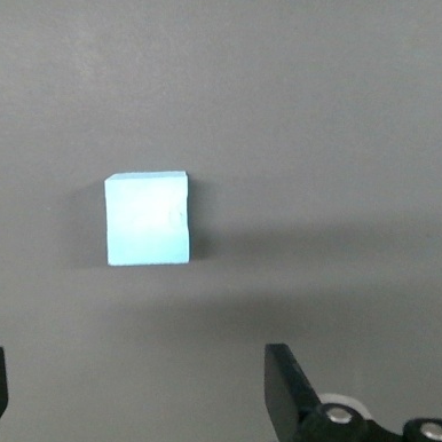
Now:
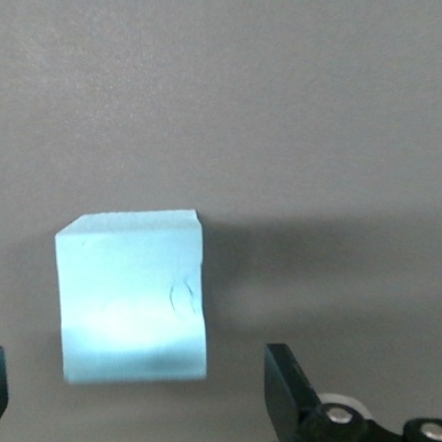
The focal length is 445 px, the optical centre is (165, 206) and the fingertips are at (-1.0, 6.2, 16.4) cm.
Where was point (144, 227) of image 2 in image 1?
[155, 176]
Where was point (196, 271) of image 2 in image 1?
[184, 201]
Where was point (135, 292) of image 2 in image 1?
[150, 212]
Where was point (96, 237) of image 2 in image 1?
[129, 182]
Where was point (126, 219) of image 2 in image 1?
[143, 175]
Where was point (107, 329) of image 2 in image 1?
[133, 234]
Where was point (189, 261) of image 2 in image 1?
[180, 195]
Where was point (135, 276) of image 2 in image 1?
[150, 204]
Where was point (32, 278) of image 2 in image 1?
[81, 215]
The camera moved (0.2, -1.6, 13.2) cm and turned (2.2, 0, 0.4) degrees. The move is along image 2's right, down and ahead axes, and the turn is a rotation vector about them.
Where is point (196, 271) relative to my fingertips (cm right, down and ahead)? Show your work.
Match in image 1: (184, 201)
Lens distortion: small
With the camera's turn undone = (184, 201) rotated by (-2.2, 0, -0.4) degrees = (184, 218)
Shift in y = 218 - 271 = -53 px
Pixels from centre = 218 - 206 = 12 px
Depth = (focal length * move down - pixels from centre * move ahead) / shift = (445 * (-1.6) - 12 * 13.2) / (-53) = (-712 - 158.4) / (-53) = -870.4 / (-53) = 16.4 cm
Right of the camera = (x - centre x) * depth / focal length = (196 - 165) * 16.4 / 445 = 1.1 cm
Down from the camera = (y - centre y) * depth / focal length = (271 - 206) * 16.4 / 445 = 2.4 cm
Offset = (right, down, depth) - fingertips = (1.1, 2.4, 16.4) - (-1.0, 6.2, 16.4) = (2.1, -3.8, 0.0) cm
Would the fingertips close on that exact spot? no
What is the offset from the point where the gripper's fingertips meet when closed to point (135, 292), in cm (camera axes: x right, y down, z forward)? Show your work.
Match in image 1: (150, 212)
Lens distortion: small
With the camera's turn undone = (150, 212) rotated by (-2.2, 0, -0.4) degrees = (150, 229)
Shift in y = 229 - 292 = -63 px
Pixels from centre = 229 - 206 = 23 px
Depth = (focal length * move down - pixels from centre * move ahead) / shift = (445 * (-1.6) - 23 * 13.2) / (-63) = (-712 - 303.6) / (-63) = -1015.6 / (-63) = 16.1 cm
Right of the camera = (x - centre x) * depth / focal length = (135 - 165) * 16.1 / 445 = -1.1 cm
Down from the camera = (y - centre y) * depth / focal length = (292 - 206) * 16.1 / 445 = 3.1 cm
Offset = (right, down, depth) - fingertips = (-1.1, 3.1, 16.1) - (-1.0, 6.2, 16.4) = (-0.1, -3.1, -0.3) cm
Would the fingertips close on that exact spot? no
